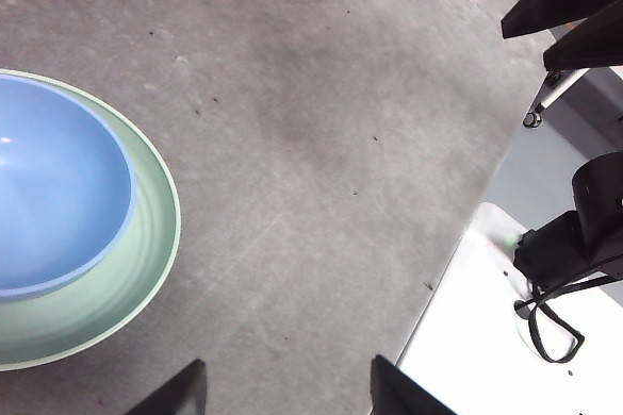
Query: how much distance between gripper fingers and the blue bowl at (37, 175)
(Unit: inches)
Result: 9.8
